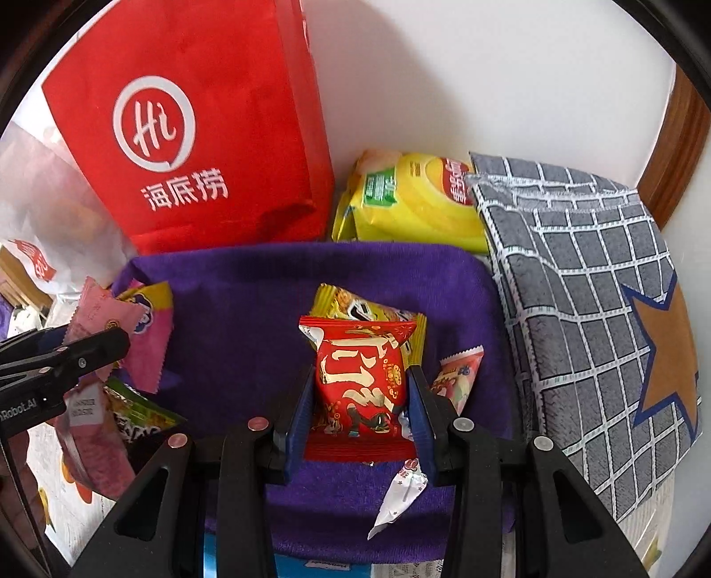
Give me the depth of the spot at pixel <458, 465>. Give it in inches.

2.4 inches, roughly.

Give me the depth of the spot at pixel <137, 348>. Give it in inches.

5.6 inches, roughly.

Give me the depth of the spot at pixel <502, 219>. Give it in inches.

6.6 inches, roughly.

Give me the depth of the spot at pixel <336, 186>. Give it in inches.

11.3 inches, roughly.

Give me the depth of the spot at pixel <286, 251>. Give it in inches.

8.0 inches, roughly.

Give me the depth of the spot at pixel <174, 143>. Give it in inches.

5.4 inches, roughly.

